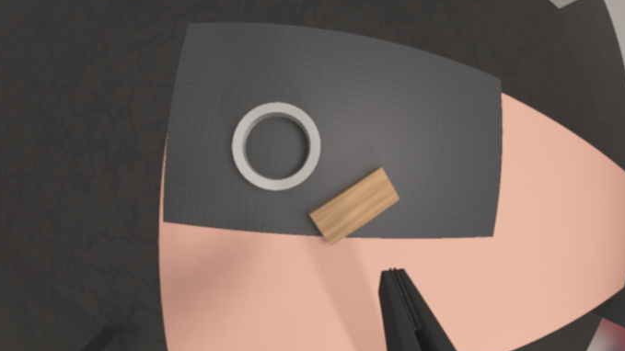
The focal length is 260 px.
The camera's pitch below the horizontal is 83 degrees.
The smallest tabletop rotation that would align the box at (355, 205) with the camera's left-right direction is 33 degrees.
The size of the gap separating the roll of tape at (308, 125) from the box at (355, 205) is 3.7 centimetres.
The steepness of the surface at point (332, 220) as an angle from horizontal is 0 degrees.
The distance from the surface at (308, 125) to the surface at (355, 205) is 10.7 centimetres.
